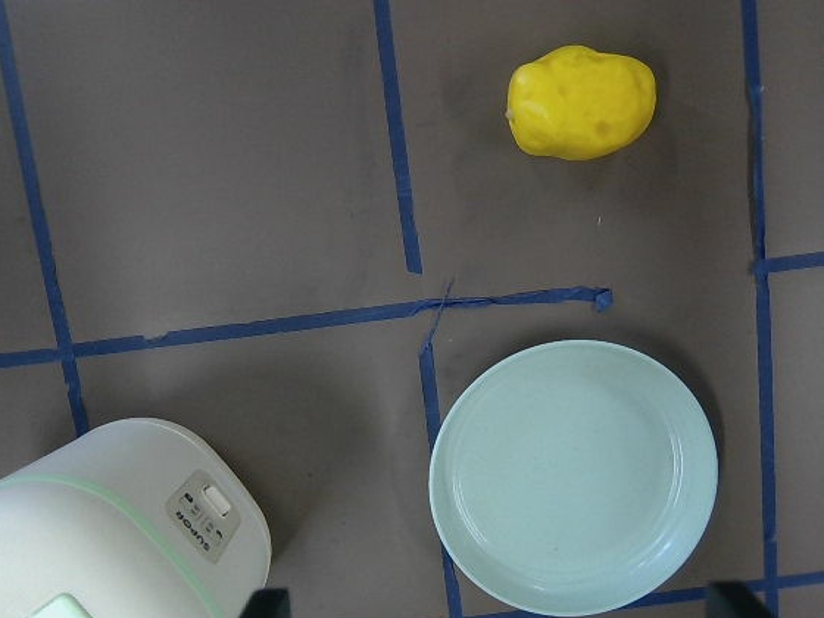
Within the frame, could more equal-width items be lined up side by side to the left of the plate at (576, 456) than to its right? Yes.
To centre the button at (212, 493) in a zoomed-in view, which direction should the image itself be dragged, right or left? Right.
